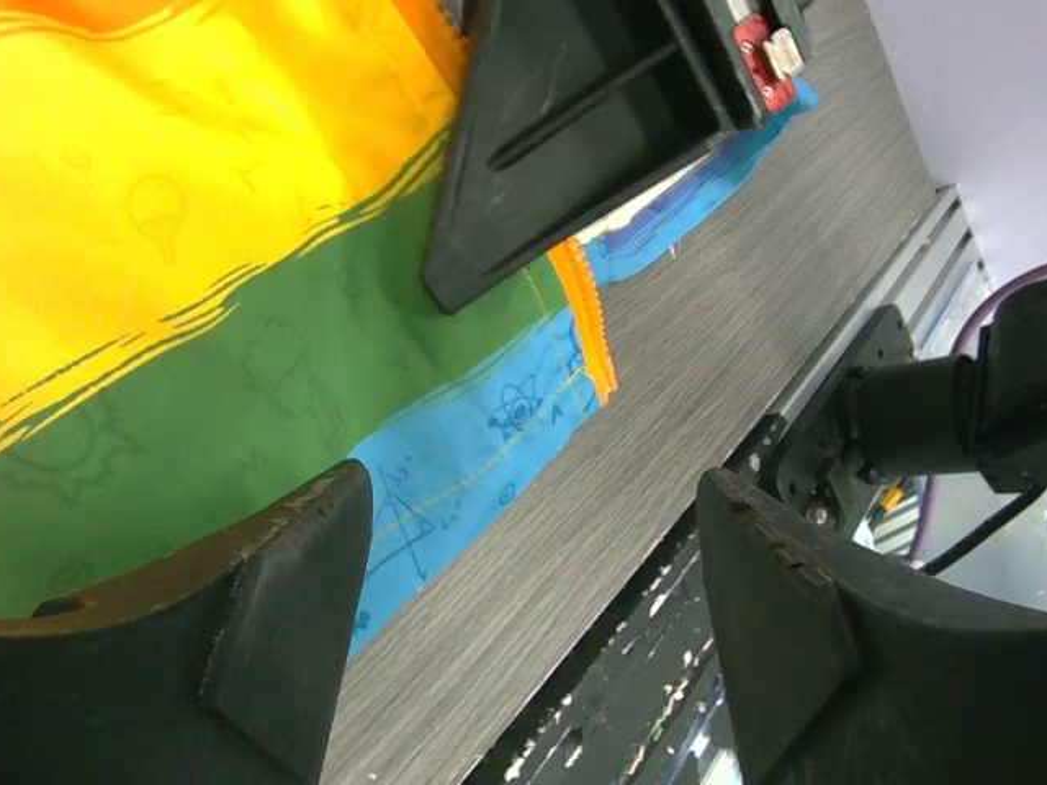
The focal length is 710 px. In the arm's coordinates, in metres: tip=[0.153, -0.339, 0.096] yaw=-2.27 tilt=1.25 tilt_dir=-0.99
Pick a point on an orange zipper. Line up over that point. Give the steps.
Orange zipper: pixel (575, 265)
Going straight down, the gripper lands at: (404, 503)
Gap right in the image ≈ 0.025 m
Gap up in the image ≈ 0.062 m
Image right, in the arm's axes = (cos(yaw), sin(yaw)) = (cos(-2.27), sin(-2.27)) = (-0.644, -0.765)
Image up, in the arm's axes = (-sin(yaw), cos(yaw)) = (0.765, -0.644)
Move = gap right × image right + gap up × image up = 0.025 × (-0.644, -0.765) + 0.062 × (0.765, -0.644) = (0.031, -0.059) m
New position = tip + move = (0.153, -0.339) + (0.031, -0.059) = (0.184, -0.398) m
Length of the move = √(0.031² + (-0.059)²) = 0.067 m
Lined up to begin with (within 0.02 m)? 0.067 ≥ 0.02, so no
